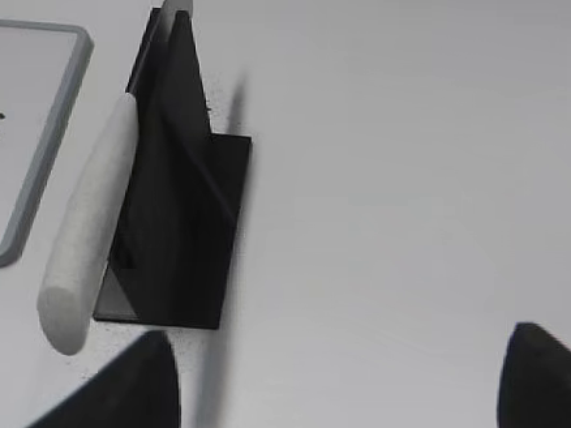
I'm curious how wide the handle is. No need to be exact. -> 2 cm
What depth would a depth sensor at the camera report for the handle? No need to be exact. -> 26 cm
